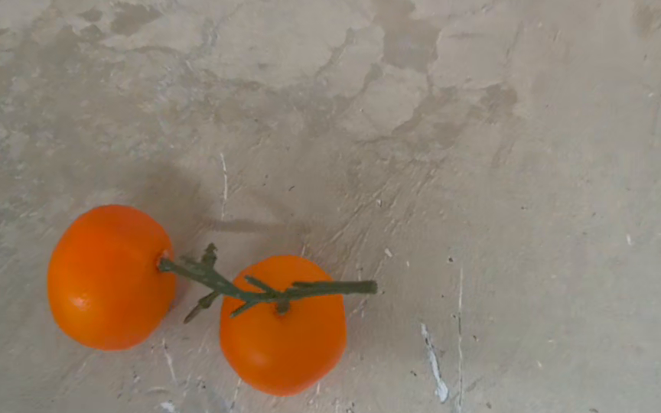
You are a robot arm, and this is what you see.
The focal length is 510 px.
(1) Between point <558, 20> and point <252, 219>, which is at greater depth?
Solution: point <558, 20>
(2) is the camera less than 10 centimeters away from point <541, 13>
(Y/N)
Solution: N
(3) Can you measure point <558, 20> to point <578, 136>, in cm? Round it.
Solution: approximately 6 centimeters
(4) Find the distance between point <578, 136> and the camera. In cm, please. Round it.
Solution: approximately 22 centimeters
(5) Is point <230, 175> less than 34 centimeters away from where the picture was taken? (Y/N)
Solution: Y
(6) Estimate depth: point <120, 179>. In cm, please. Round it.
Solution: approximately 21 centimeters
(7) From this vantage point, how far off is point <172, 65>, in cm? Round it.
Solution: approximately 23 centimeters
